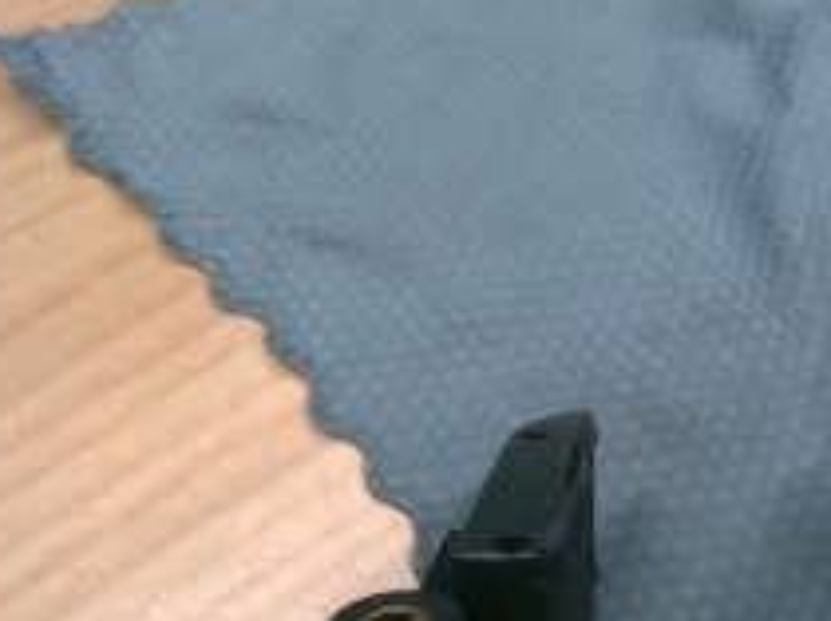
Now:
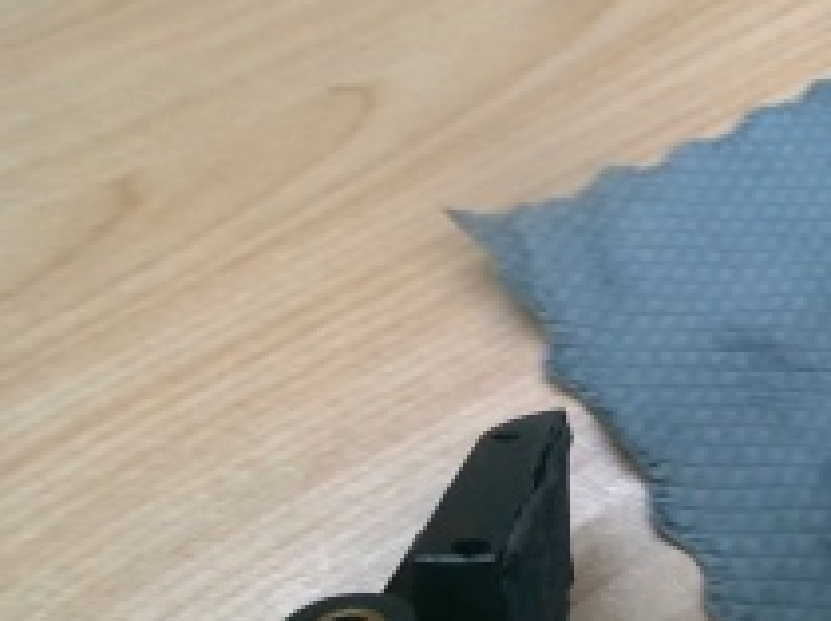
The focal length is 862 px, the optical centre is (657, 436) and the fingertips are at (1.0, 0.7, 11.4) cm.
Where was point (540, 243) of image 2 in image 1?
[60, 58]
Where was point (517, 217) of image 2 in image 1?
[35, 37]
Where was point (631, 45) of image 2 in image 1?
out of view
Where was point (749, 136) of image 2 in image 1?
out of view
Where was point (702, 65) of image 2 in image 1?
out of view
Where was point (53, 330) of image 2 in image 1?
out of view
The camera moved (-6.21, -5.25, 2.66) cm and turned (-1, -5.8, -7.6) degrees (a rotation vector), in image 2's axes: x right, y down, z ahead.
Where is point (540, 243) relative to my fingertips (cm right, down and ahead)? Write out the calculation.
Same point in image 1: (60, 58)
Lens distortion: small
Corrected for the turn = (60, 58) rotated by (1, 5.8, 7.6) degrees = (228, -4)
Disparity in x = 228 − 540 = -312 px
Pixels from centre = 228 − 657 = -429 px
Depth = (focal length × move right − pixels from centre × move ahead) ÷ disparity = (862 × (-6.21) − (-429) × 2.66) ÷ (-312) = (-5353.02 − (-1141.14)) ÷ (-312) = -4211.88 ÷ (-312) = 13.5 cm
Right of the camera = (x − centre x) × depth ÷ focal length = (540 − 657) × 13.5 ÷ 862 = -1.8 cm
Down from the camera = (y − centre y) × depth ÷ focal length = (243 − 436) × 13.5 ÷ 862 = -3.0 cm
From the fingertips = (right, down, depth) − fingertips = (-1.8, -3.0, 13.5) − (1.0, 0.7, 11.4) = (-2.8, -3.7, 2.1) cm
Between the fingers? no
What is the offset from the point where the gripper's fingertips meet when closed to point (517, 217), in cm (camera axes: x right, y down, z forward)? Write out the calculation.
Same point in image 1: (35, 37)
Lens distortion: small
Corrected for the turn = (35, 37) rotated by (1, 5.8, 7.6) degrees = (209, -26)
Disparity in x = 209 − 517 = -308 px
Pixels from centre = 209 − 657 = -448 px
Depth = (focal length × move right − pixels from centre × move ahead) ÷ disparity = (862 × (-6.21) − (-448) × 2.66) ÷ (-308) = (-5353.02 − (-1191.68)) ÷ (-308) = -4161.34 ÷ (-308) = 13.5 cm
Right of the camera = (x − centre x) × depth ÷ focal length = (517 − 657) × 13.5 ÷ 862 = -2.2 cm
Down from the camera = (y − centre y) × depth ÷ focal length = (217 − 436) × 13.5 ÷ 862 = -3.4 cm
From the fingertips = (right, down, depth) − fingertips = (-2.2, -3.4, 13.5) − (1.0, 0.7, 11.4) = (-3.2, -4.1, 2.1) cm
Between the fingers? no
